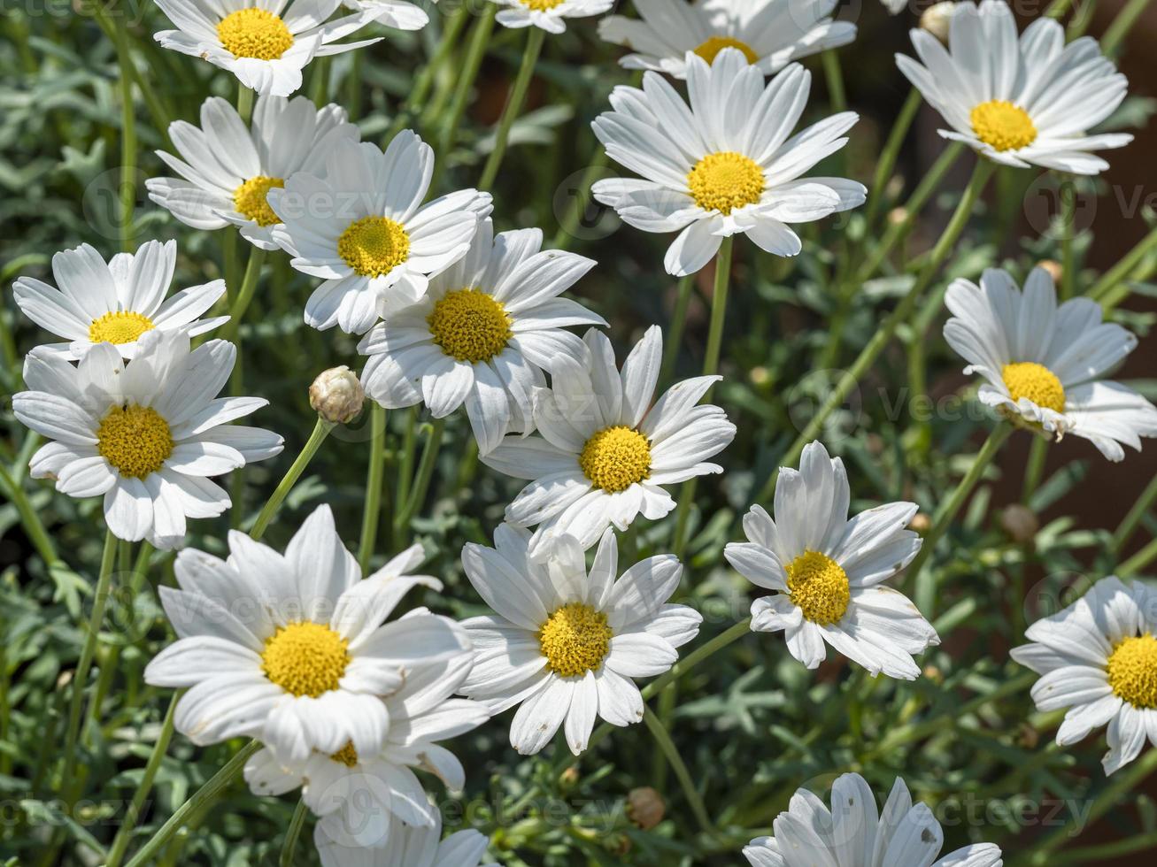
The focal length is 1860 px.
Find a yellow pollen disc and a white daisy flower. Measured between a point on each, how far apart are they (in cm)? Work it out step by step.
Yellow pollen disc: at (305, 658), depth ~ 25.6 cm
White daisy flower: at (295, 644), depth ~ 25.7 cm
Difference in the image plane ~ 0.2 cm
Depth difference = 25.7 - 25.6 = 0.1 cm
Straight-line distance = sqrt(difference in the image plane**2 + depth difference**2) = sqrt(0.2**2 + 0.1**2) = 0.2 cm
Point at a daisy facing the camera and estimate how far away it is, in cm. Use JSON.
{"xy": [721, 159], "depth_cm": 30.7}
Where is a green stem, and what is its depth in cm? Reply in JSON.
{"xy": [888, 324], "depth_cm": 33.3}
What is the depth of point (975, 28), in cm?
33.5
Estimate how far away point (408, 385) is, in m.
0.278
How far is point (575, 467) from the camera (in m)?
0.294
